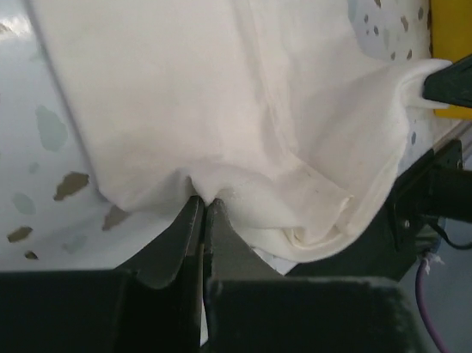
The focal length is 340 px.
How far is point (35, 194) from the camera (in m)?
0.16
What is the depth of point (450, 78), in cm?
18.6
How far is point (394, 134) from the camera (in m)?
0.20
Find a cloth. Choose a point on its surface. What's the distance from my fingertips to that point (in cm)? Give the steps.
Where the fingertips would meet: at (206, 205), depth ≈ 14.8 cm
Cloth: at (216, 76), depth ≈ 21.2 cm
Forward = object depth - fingertip depth = 21.2 - 14.8 = 6.4 cm
Right of the fingertips ≈ 0.3 cm
Down from the fingertips ≈ -7.1 cm
Straight-line distance = √(forward² + right² + down²) = √(6.4² + 0.3² + (-7.1)²) = 9.6 cm
